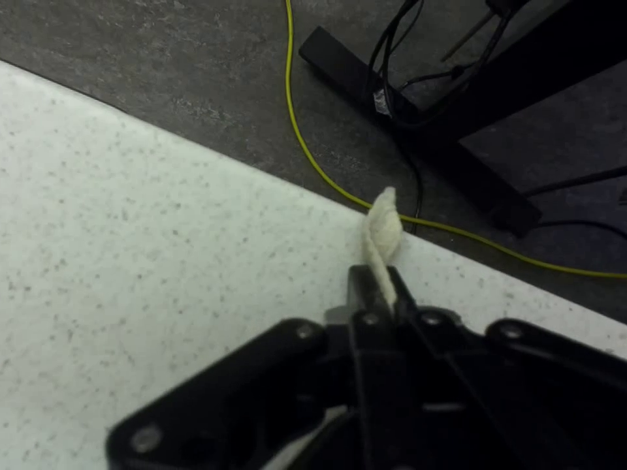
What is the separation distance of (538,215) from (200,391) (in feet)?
3.56

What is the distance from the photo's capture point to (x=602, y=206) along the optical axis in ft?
3.77

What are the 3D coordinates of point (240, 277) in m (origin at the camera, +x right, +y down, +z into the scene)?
(-0.026, 0.015, 0.169)

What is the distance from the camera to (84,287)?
0.535ft

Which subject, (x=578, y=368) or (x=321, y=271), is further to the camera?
(x=321, y=271)

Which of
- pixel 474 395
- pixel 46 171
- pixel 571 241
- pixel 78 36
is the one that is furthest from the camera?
pixel 571 241

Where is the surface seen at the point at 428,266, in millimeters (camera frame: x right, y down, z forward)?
(41, 12, 177)

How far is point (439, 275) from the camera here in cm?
17.8

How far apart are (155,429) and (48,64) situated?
1117mm

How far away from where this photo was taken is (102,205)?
0.16 metres

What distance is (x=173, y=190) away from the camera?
167mm

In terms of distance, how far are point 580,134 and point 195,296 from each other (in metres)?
1.20

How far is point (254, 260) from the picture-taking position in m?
0.17

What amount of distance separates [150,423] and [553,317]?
152 mm

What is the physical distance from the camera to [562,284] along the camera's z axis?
112.8cm

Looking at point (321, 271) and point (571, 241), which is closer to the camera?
point (321, 271)

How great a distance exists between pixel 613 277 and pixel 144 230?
1.24m

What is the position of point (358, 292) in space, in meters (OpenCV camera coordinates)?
(0.014, 0.018, 0.151)

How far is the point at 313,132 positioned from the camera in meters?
1.01

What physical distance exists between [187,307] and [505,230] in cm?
103.0

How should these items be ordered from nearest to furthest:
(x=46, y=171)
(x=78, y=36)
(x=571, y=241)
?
(x=46, y=171), (x=78, y=36), (x=571, y=241)

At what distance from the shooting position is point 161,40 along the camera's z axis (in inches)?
38.94

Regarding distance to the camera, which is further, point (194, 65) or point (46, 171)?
point (194, 65)
